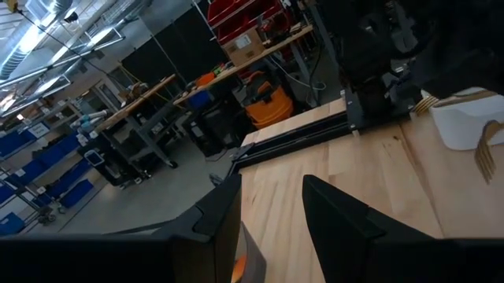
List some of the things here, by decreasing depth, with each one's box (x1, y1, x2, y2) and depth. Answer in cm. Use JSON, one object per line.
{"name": "blue storage bin", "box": [60, 179, 93, 208], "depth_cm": 454.1}
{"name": "blue storage bin", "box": [47, 159, 91, 198], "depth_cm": 453.8}
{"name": "blue storage bin", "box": [57, 132, 80, 154], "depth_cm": 447.1}
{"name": "blue storage bin", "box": [37, 145, 66, 168], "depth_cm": 436.4}
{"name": "blue storage bin", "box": [32, 194, 52, 208], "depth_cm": 431.5}
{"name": "blue storage bin", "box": [20, 160, 47, 185], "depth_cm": 425.4}
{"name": "metal shelving rack", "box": [0, 101, 82, 228], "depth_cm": 423.6}
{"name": "blue storage bin", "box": [187, 90, 211, 109], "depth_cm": 335.4}
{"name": "wooden workbench", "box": [94, 75, 176, 133], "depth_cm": 330.8}
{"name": "wooden workbench", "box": [173, 25, 313, 105], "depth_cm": 277.8}
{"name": "orange shop vacuum", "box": [242, 72, 294, 129], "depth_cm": 257.8}
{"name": "cardboard box", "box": [223, 28, 265, 67], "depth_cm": 253.7}
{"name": "wooden workbench", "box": [241, 101, 504, 283], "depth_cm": 39.3}
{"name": "white plastic bin", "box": [430, 95, 504, 150], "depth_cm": 34.4}
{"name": "brown fork", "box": [474, 120, 504, 184], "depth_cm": 33.3}

